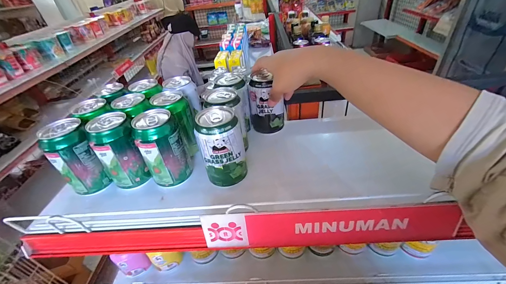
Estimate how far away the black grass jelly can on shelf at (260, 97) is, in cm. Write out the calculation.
Opposite edges: (263, 69), (270, 133)
Actual span ≈ 12.4 cm
Apparent span = sqrt((270 - 263)^2 + (133 - 69)^2) = 64 px
Focal length ≈ 230 px
Depth = focal length * actual span / apparent span = 230 * 12.4 / 64 = 44.6 cm
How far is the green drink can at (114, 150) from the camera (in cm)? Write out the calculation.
Opposite edges: (102, 114), (132, 188)
Actual span ≈ 12.5 cm
Apparent span = sqrt((132 - 102)^2 + (188 - 114)^2) = 80 px
Depth = focal length * actual span / apparent span = 230 * 12.5 / 80 = 35.9 cm
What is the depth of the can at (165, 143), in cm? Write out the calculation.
Opposite edges: (146, 110), (179, 184)
Actual span ≈ 12.4 cm
Apparent span = sqrt((179 - 146)^2 + (184 - 110)^2) = 81 px
Depth = focal length * actual span / apparent span = 230 * 12.4 / 81 = 35.2 cm
